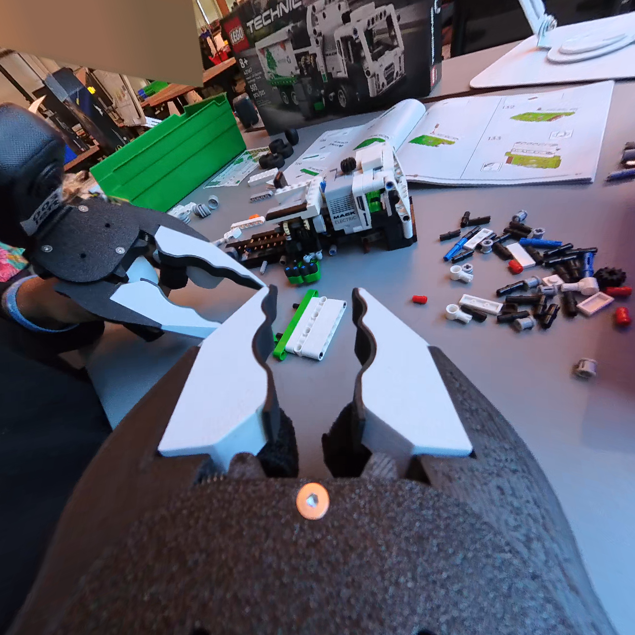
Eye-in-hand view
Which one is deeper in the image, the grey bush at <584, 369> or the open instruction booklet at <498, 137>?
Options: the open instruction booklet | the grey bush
the open instruction booklet
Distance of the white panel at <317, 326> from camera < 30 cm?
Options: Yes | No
Yes
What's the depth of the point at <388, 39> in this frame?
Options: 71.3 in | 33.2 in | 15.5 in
15.5 in
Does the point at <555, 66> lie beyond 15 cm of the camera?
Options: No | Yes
Yes
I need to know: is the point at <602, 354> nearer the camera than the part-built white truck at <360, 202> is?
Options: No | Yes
Yes
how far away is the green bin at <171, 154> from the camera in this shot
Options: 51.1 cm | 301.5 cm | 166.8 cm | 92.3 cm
51.1 cm
